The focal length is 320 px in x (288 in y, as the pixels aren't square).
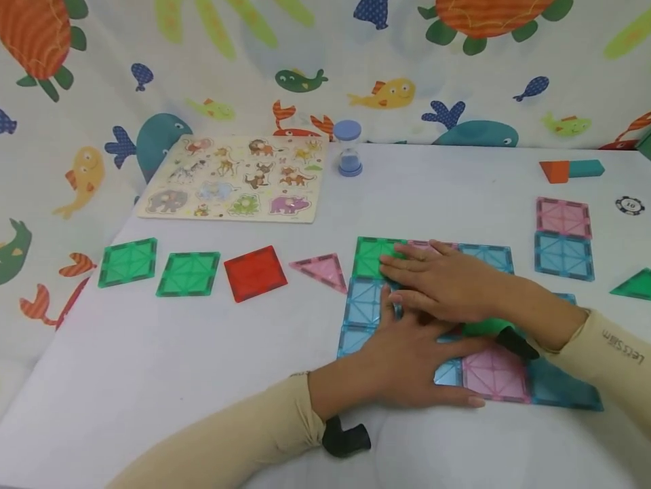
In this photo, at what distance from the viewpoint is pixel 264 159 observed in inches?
23.66

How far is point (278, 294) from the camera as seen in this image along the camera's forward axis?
0.450 m

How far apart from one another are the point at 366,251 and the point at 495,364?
23.3 cm

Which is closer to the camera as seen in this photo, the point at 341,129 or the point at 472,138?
the point at 341,129

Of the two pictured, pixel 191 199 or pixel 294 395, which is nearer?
pixel 294 395

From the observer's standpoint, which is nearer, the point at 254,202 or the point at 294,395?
the point at 294,395

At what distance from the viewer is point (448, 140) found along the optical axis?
1.855ft

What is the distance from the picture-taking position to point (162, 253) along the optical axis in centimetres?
51.7

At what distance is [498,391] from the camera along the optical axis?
345 mm

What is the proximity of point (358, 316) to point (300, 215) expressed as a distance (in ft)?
0.676

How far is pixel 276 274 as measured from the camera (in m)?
0.468

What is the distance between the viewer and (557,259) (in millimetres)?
420

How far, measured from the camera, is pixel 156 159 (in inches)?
24.71

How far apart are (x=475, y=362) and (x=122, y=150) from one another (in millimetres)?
641

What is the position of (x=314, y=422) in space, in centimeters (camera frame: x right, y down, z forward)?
(-1.0, 17.9, 29.0)

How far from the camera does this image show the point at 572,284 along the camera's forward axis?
1.305 ft

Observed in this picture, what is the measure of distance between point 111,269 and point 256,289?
23.0cm

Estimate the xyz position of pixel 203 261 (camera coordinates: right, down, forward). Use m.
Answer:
(-0.181, 0.028, 0.499)

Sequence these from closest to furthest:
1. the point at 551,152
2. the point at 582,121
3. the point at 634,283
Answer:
the point at 634,283 < the point at 582,121 < the point at 551,152

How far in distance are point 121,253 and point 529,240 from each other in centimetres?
62.2

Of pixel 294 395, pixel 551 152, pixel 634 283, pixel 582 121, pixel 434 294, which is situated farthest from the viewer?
pixel 551 152

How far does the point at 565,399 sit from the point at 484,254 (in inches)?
8.38

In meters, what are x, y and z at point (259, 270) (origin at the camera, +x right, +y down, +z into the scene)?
(-0.093, 0.042, 0.474)
